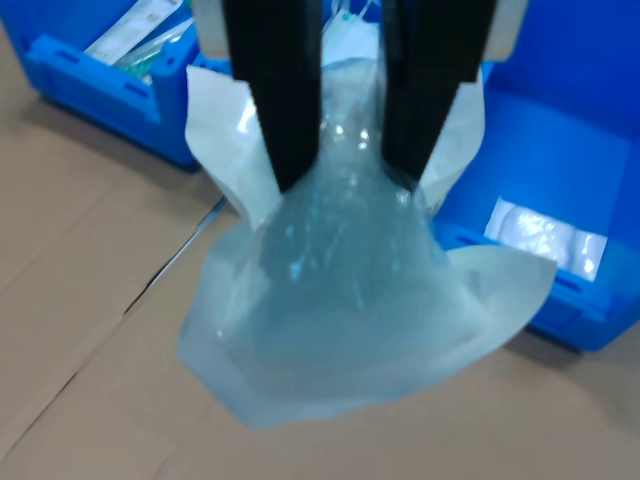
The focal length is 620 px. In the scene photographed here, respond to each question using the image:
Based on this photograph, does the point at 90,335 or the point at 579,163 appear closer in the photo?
the point at 90,335

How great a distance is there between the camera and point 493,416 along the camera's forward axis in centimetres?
38.3

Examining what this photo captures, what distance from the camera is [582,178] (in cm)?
50.2

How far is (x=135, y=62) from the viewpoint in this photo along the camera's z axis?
518 mm

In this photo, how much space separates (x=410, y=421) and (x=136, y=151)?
28.8 cm

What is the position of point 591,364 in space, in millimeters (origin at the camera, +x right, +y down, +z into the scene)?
(180, 85, 418)

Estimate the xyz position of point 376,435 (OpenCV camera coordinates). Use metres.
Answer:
(0.031, 0.116, 0.364)

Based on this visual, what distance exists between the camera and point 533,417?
0.386 meters

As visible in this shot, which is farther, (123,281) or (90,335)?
(123,281)

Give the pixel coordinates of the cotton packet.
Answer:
[339,301]

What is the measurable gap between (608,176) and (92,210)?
0.402 meters

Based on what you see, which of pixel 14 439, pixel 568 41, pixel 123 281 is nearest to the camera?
pixel 14 439

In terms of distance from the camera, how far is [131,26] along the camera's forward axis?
545mm

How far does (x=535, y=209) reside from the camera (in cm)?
47.5

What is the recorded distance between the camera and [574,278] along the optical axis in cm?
38.8

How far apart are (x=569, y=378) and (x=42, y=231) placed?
0.365 metres

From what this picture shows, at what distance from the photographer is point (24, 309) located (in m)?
0.383

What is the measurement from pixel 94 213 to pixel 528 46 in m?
0.362
